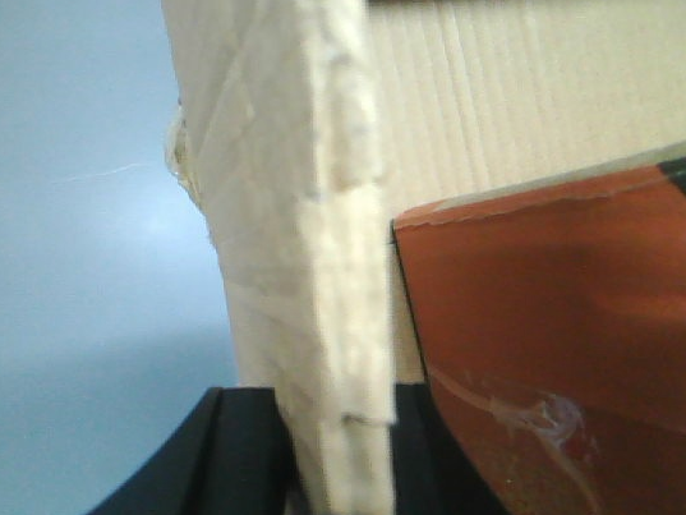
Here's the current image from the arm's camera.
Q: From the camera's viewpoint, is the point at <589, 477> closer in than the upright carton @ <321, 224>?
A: No.
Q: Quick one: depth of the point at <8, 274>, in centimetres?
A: Roughly 107.1 centimetres from the viewpoint.
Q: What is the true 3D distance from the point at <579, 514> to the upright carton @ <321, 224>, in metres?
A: I get 0.168 metres.
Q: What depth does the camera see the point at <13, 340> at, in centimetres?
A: Its depth is about 106.0 centimetres.
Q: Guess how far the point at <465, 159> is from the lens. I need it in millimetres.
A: I'd say 269 millimetres.
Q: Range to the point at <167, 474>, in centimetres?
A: Depth: 8.3 centimetres.
